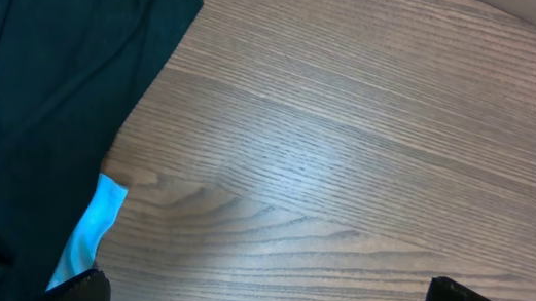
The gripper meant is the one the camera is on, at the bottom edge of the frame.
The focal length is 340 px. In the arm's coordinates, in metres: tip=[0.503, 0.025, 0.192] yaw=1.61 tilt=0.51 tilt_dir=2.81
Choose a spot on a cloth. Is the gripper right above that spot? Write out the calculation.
Cloth: pixel (57, 50)
Spot straight below the gripper: (223, 213)
Gap right in the image ≈ -0.125 m
Gap up in the image ≈ 0.124 m
Image right, in the arm's axes = (cos(yaw), sin(yaw)) = (cos(1.61), sin(1.61)) = (-0.039, 0.999)
Image up, in the arm's axes = (-sin(yaw), cos(yaw)) = (-0.999, -0.039)
Move = gap right * image right + gap up * image up = -0.125 * (-0.039, 0.999) + 0.124 * (-0.999, -0.039) = (-0.119, -0.130) m
New position = tip + move = (0.503, 0.025) + (-0.119, -0.130) = (0.384, -0.105) m
Distance to move = sqrt((-0.119)^2 + (-0.130)^2) = 0.176 m
Lined up (within 0.02 m)? 0.176 >= 0.02, so no
